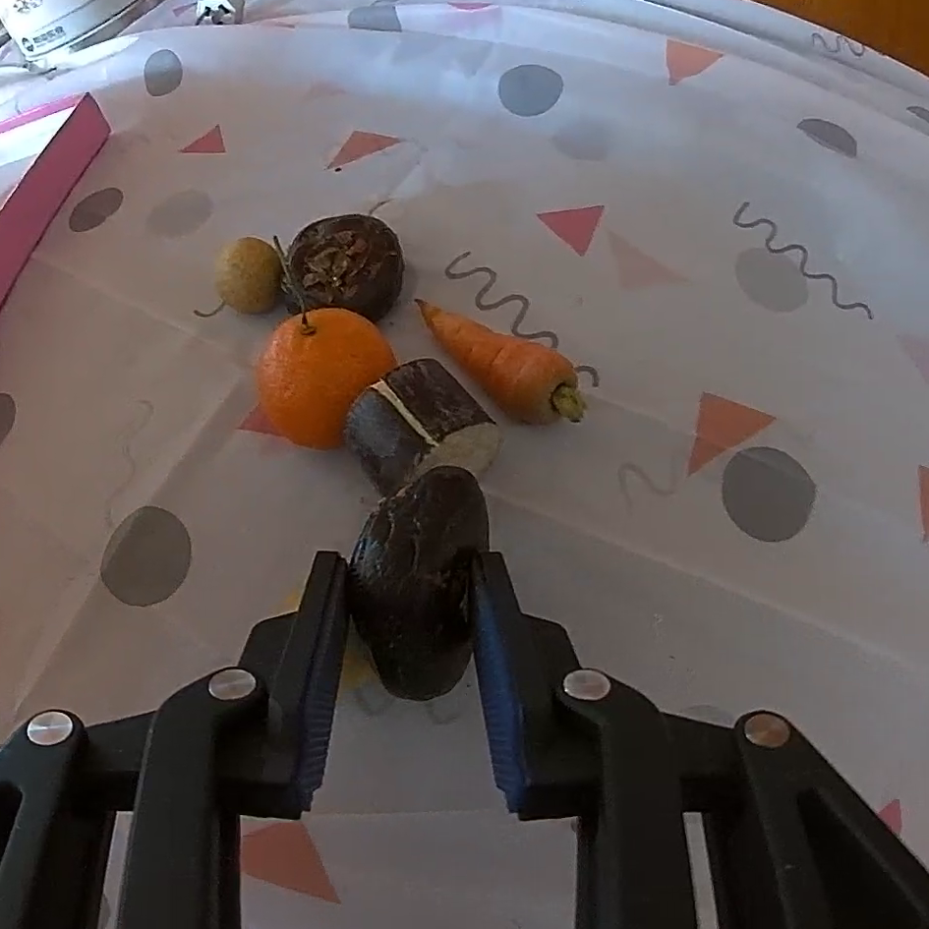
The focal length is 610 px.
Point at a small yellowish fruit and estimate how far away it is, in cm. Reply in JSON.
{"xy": [249, 275], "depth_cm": 19.9}
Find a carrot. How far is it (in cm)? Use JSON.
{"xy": [499, 362], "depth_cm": 17.1}
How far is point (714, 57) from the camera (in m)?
0.20
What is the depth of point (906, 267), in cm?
16.8
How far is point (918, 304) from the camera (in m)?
0.17
